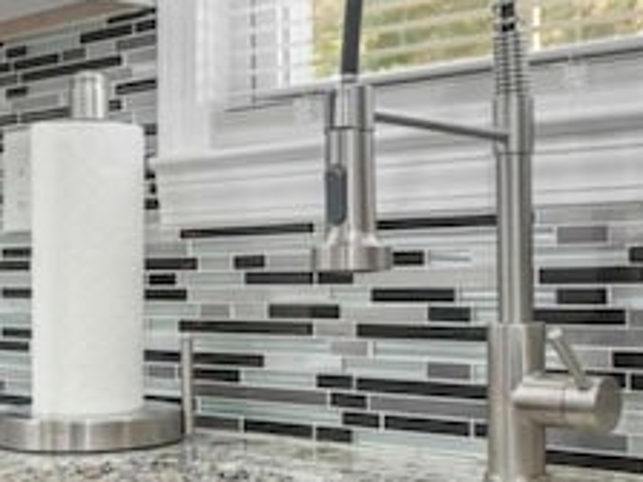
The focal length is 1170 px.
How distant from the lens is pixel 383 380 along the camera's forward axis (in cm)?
121

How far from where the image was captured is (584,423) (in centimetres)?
92

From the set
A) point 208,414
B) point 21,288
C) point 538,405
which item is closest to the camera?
point 538,405

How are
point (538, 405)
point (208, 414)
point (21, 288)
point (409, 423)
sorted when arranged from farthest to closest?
point (21, 288) → point (208, 414) → point (409, 423) → point (538, 405)

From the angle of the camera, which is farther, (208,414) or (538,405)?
(208,414)

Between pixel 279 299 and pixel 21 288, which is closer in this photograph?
pixel 279 299

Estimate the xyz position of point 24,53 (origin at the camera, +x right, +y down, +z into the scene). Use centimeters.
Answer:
(-40, -25, 163)

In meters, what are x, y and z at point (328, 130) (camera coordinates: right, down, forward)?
(0.01, -0.09, 0.93)

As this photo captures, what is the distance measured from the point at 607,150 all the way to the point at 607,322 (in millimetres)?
155

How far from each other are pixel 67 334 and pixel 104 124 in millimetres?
221

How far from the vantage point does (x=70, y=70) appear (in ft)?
5.13

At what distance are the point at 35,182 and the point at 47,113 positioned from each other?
383 millimetres

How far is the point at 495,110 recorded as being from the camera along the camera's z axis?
100 centimetres

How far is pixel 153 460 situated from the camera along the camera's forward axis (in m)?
1.18

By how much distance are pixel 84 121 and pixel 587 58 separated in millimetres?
516

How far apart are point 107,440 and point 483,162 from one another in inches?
18.7

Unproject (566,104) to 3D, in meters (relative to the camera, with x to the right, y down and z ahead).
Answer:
(0.23, -0.13, 1.10)

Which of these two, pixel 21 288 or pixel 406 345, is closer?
pixel 406 345

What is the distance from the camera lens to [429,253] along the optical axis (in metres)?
1.18

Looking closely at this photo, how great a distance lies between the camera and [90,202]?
1.23 m

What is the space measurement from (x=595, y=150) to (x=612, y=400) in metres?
0.25

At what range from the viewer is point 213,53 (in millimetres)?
1404

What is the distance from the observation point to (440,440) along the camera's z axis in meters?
1.16
